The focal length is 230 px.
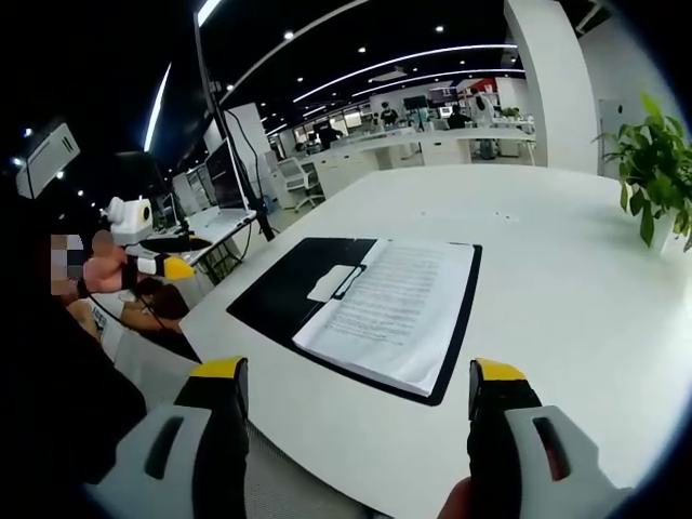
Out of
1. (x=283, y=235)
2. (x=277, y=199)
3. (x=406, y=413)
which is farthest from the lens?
(x=277, y=199)

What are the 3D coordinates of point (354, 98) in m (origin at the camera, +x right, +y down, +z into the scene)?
(-0.022, -4.406, 4.938)

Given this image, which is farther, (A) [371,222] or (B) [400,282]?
(A) [371,222]

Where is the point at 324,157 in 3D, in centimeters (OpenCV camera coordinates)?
(-40.0, -143.1, 280.6)

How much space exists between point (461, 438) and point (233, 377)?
21.8 centimetres

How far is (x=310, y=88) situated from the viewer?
13.885ft

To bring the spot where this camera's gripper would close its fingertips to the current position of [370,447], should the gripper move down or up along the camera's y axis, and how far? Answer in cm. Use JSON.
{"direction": "down", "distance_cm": 13.0}

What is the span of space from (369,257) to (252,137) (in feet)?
15.507

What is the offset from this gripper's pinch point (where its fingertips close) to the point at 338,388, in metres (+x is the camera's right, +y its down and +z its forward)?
(-0.024, 0.094, 0.131)

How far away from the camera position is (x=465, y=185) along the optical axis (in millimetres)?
694

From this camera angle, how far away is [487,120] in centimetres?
233.9

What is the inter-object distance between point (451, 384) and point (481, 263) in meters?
0.233

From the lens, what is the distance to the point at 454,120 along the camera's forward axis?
3.295m

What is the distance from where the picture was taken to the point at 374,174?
1146 millimetres

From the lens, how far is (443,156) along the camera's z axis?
206.4 cm

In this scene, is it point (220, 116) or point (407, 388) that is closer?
point (407, 388)

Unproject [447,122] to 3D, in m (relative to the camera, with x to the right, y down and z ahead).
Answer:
(1.661, -2.556, 3.311)

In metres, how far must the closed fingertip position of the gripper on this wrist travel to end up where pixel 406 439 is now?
0.139

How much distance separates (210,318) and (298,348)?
29.8cm

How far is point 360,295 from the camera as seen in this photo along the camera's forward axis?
378 millimetres

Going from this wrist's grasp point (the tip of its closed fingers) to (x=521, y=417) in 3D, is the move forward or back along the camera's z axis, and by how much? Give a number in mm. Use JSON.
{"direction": "back", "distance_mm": 77}

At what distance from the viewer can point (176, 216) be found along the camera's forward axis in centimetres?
112.3

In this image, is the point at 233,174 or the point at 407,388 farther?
the point at 233,174

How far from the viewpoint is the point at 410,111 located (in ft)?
14.908

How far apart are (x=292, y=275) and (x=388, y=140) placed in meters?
2.918

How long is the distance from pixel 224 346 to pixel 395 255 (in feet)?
1.259

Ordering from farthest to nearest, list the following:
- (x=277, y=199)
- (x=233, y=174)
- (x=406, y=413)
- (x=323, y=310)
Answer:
(x=277, y=199) > (x=233, y=174) > (x=323, y=310) > (x=406, y=413)
